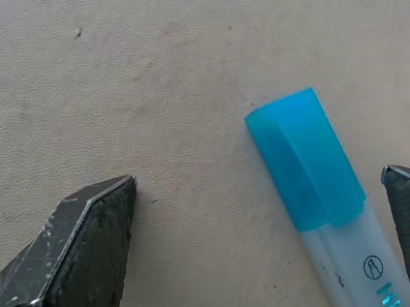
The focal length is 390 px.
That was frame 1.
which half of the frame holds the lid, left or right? right
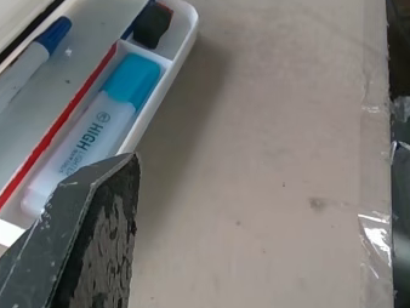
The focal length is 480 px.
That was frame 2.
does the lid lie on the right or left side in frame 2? left
